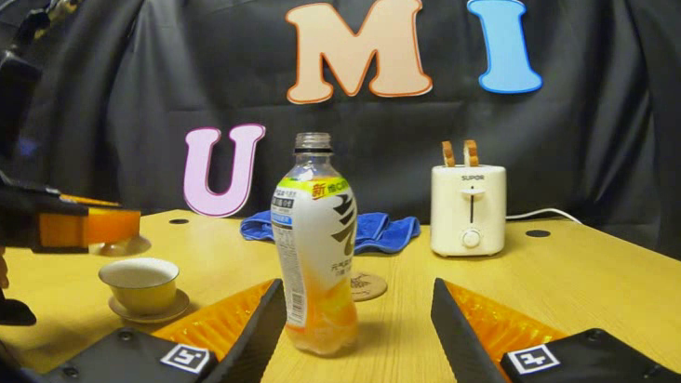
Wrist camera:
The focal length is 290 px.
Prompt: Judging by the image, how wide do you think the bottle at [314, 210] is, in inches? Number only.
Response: 1.9

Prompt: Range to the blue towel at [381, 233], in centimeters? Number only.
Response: 53.3

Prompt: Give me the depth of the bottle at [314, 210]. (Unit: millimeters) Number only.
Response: 168

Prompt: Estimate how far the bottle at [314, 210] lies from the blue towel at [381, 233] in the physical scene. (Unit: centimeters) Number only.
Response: 39.1

